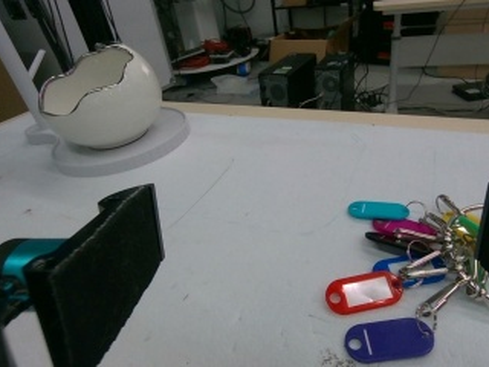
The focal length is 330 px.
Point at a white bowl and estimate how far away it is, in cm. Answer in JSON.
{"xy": [100, 100], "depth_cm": 33.7}
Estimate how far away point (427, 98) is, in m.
1.980
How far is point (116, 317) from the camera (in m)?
0.068
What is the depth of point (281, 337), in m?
0.191
